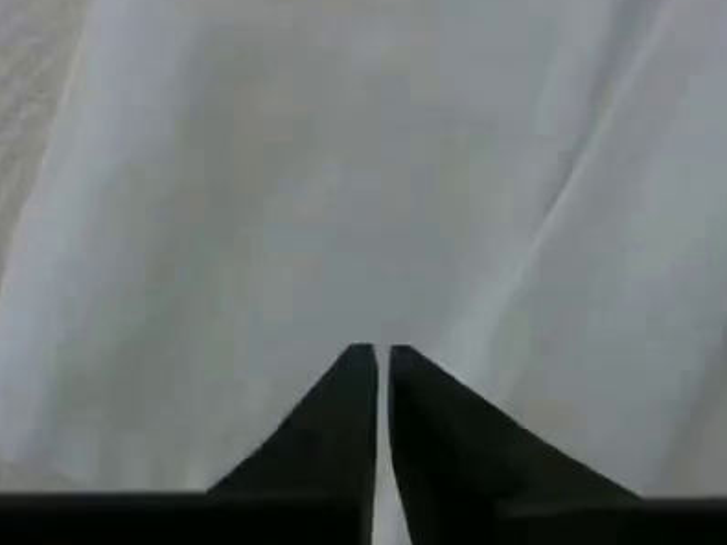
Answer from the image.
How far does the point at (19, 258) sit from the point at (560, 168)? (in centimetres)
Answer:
The Euclidean distance from the point at (560, 168) to the point at (19, 258) measures 13.7 centimetres.
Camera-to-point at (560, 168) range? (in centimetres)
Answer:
The depth of the point at (560, 168) is 15.5 centimetres.
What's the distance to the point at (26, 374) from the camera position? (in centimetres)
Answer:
The estimated depth of the point at (26, 374) from the camera is 14.2 centimetres.
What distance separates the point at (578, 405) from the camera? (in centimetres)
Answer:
The distance from the camera to the point at (578, 405) comes out to 16.4 centimetres.
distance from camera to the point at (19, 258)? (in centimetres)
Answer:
From the viewpoint of this photo, the point at (19, 258) is 13.9 centimetres away.
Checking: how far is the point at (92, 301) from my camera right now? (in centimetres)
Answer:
The distance from the camera to the point at (92, 301) is 14.2 centimetres.
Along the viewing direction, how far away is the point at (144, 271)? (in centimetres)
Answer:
The camera is separated from the point at (144, 271) by 14.3 centimetres.
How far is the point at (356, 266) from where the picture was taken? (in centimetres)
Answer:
The camera sees the point at (356, 266) at a depth of 15.1 centimetres.
